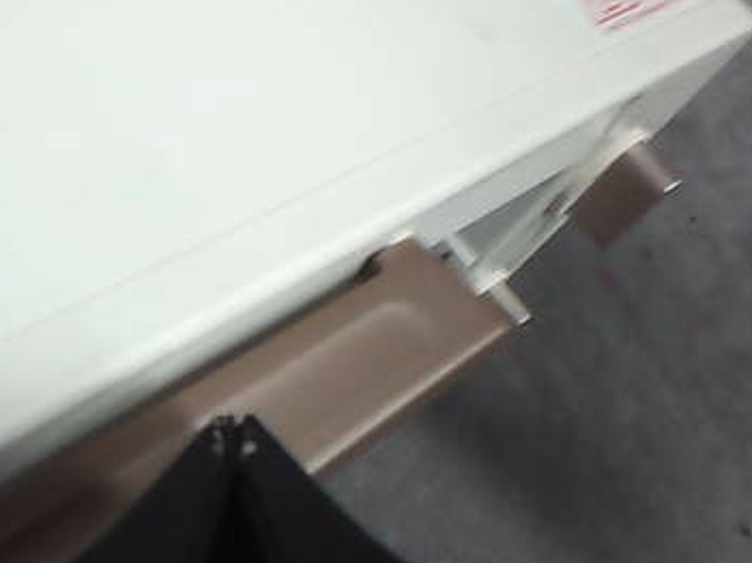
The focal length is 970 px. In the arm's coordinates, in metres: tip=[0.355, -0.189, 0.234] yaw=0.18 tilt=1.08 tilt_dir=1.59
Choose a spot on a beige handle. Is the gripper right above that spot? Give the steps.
Beige handle: at (357, 372)
Going straight down, the gripper lands at: (215, 526)
Error right in the image: about 0.027 m
Error up in the image: about 0.035 m
Image right, in the arm's axes = (cos(yaw), sin(yaw)) = (cos(0.18), sin(0.18)) = (0.984, 0.179)
Image up, in the arm's axes = (-sin(yaw), cos(yaw)) = (-0.179, 0.984)
Move = error right * image right + error up * image up = 0.027 * (0.984, 0.179) + 0.035 * (-0.179, 0.984) = (0.020, 0.039) m
Goal = tip + move = (0.355, -0.189) + (0.020, 0.039) = (0.375, -0.150) m
Length of the move = sqrt(0.020^2 + 0.039^2) = 0.044 m
Lined up (within 0.02 m)? 0.044 >= 0.02, so no
